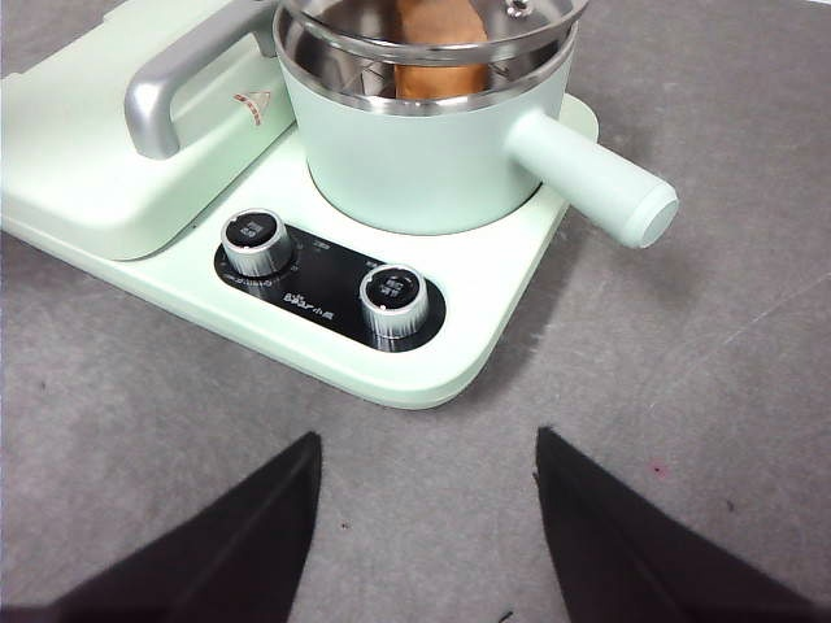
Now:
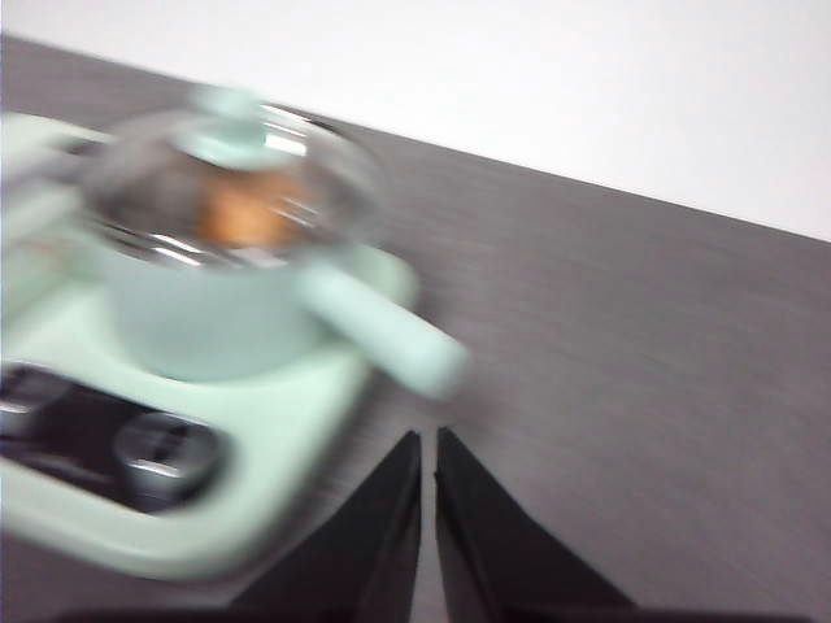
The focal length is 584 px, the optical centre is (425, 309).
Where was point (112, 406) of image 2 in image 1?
[329, 252]
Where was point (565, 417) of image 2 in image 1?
[772, 279]
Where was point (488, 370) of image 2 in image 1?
[685, 227]
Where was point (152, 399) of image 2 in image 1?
[364, 247]
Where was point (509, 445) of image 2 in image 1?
[706, 306]
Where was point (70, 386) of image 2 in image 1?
[292, 232]
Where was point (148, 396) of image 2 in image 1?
[360, 245]
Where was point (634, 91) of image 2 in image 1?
out of view
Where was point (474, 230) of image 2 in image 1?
[672, 68]
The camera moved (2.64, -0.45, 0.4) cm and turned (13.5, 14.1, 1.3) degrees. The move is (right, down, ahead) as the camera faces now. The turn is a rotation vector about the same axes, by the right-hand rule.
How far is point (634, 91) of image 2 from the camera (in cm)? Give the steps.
Same point in image 1: out of view, so can't triangulate
Depth ≈ 62.6 cm
